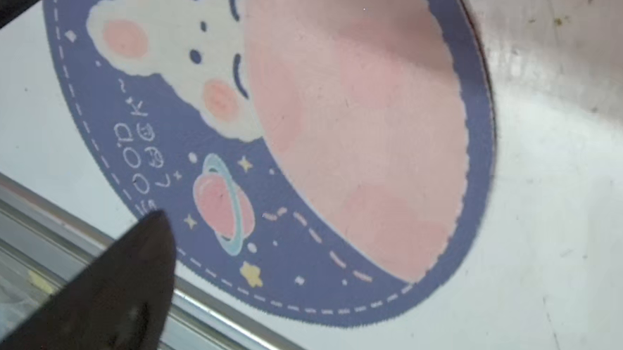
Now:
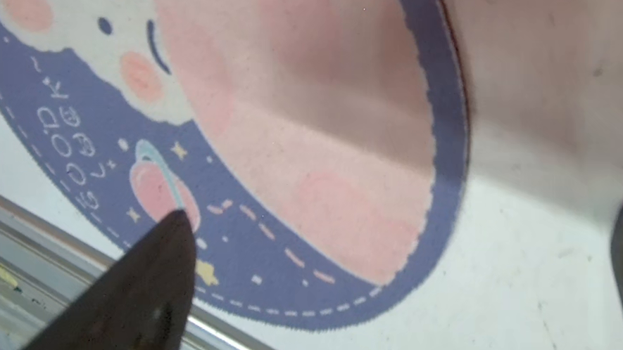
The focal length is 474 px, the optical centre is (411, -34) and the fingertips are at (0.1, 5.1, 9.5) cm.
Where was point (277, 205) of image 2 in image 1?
[328, 212]
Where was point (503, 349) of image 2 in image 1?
[511, 340]
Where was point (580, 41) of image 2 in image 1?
[582, 85]
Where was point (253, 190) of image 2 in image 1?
[308, 199]
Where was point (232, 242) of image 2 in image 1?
[281, 246]
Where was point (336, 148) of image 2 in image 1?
[386, 164]
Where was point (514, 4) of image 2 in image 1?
[535, 56]
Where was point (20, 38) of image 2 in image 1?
[112, 63]
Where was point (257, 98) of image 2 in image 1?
[322, 121]
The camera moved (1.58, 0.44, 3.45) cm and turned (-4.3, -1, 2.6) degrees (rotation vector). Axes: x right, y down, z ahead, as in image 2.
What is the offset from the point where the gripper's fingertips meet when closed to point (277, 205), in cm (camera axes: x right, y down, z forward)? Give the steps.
Same point in image 1: (328, 212)
Lens distortion: small
With the camera's turn undone = (328, 212) rotated by (4.3, 1, -2.6) degrees = (349, 171)
Parallax in x = 349 - 277 = 72 px
Pixels from centre = 349 - 411 = -62 px
Depth = (focal length × move right - pixels from centre × move ahead) / parallax = (474 × 1.58 - (-62) × 3.45) / 72 = (748.92 - (-213.9)) / 72 = 962.82 / 72 = 13.4 cm
Right of the camera ≈ -3.8 cm
Down from the camera ≈ 6.3 cm
Offset = (right, down, depth) - fingertips = (-3.8, 6.3, 13.4) - (0.1, 5.1, 9.5) = (-3.9, 1.2, 3.9) cm
Between the fingers? no
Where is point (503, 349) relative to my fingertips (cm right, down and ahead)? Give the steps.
Same point in image 1: (511, 340)
Lens distortion: small
With the camera's turn undone = (511, 340) rotated by (4.3, 1, -2.6) degrees = (529, 282)
Parallax in y = 282 - 349 = -67 px
Pixels from centre = 282 - (-34) = 316 px
Depth = (focal length × move down - pixels from centre × move ahead) / parallax = (474 × 0.44 - 316 × 3.45) / (-67) = (208.56 - 1090.2) / (-67) = -881.64 / (-67) = 13.2 cm
Right of the camera ≈ 2.6 cm
Down from the camera ≈ 10.0 cm
Offset = (right, down, depth) - fingertips = (2.6, 10.0, 13.2) - (0.1, 5.1, 9.5) = (2.5, 4.9, 3.7) cm
Between the fingers? no
